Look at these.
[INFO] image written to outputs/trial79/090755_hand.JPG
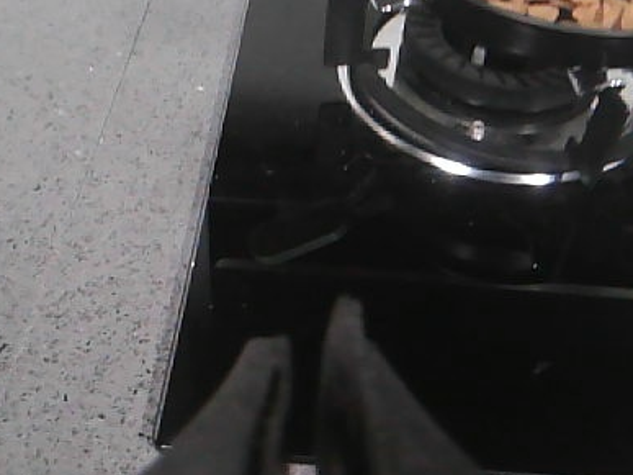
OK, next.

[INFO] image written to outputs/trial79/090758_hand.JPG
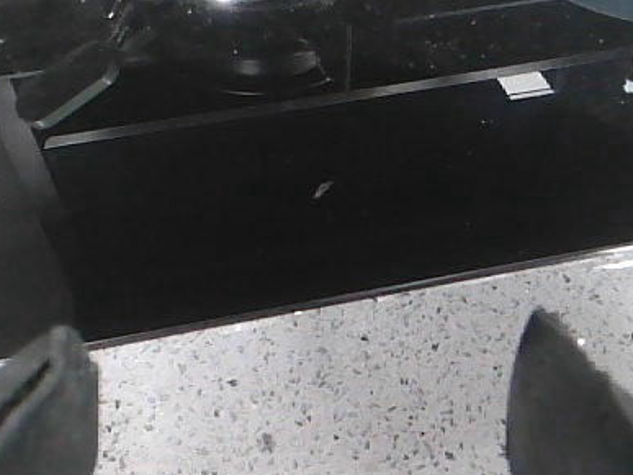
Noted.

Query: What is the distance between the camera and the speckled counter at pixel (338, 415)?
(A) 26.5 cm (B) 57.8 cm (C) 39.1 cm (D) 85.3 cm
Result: (A) 26.5 cm
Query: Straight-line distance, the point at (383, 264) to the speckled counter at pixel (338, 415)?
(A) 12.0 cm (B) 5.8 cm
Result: (B) 5.8 cm
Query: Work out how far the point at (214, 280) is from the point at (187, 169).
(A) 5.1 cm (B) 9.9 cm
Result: (A) 5.1 cm
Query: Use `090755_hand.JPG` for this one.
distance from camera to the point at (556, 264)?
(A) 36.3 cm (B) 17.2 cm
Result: (A) 36.3 cm
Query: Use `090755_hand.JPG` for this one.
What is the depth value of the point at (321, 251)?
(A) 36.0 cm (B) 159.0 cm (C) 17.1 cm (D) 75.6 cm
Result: (A) 36.0 cm
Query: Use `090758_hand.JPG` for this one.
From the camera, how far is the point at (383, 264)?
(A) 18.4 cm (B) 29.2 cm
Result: (B) 29.2 cm
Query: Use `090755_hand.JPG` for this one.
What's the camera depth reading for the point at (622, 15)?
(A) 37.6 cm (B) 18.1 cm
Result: (A) 37.6 cm
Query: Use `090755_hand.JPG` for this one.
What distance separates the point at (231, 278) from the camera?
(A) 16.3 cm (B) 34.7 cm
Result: (B) 34.7 cm
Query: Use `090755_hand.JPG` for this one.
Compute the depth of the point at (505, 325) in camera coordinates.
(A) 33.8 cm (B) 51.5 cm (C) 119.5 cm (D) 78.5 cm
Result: (A) 33.8 cm
